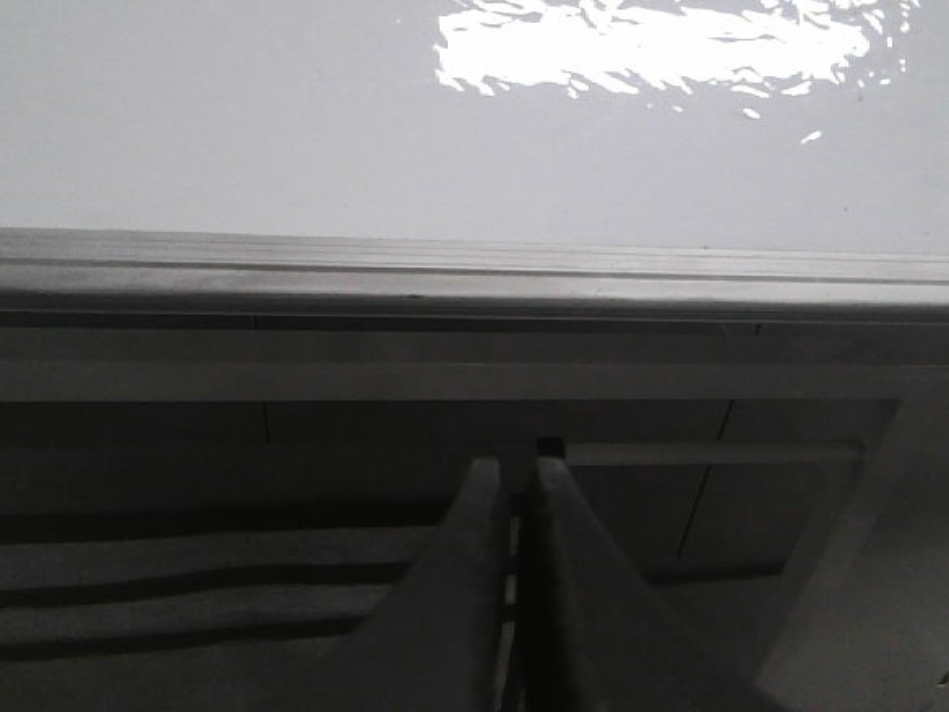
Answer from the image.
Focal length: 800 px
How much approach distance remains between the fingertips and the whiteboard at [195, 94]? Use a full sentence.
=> The remaining forward travel before the fingers are even with the whiteboard at [195, 94] is 14.6 cm.
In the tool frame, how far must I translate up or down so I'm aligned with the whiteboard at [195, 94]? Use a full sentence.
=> The TCP, moving up or down in the tool frame to center on the whiteboard at [195, 94], needs to go 4.3 cm up.
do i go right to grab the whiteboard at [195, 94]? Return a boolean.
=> False
